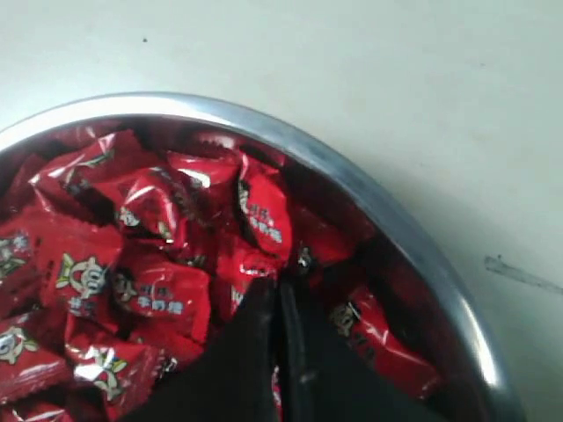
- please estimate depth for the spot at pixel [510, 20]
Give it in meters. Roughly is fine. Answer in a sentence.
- Seen from the camera, the spot at pixel [510, 20] lies at a depth of 0.15 m.
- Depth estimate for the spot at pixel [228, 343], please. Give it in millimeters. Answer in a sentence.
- The spot at pixel [228, 343] appears at a camera distance of 82 mm.
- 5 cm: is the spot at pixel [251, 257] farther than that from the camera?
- Yes.
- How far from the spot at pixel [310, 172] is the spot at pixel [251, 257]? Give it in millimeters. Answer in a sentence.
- The direct distance between the spot at pixel [251, 257] and the spot at pixel [310, 172] works out to 29 mm.
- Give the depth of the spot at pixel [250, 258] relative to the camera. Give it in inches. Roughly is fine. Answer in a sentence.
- The spot at pixel [250, 258] is at a depth of 5 in.
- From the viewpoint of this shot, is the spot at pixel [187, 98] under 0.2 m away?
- Yes.
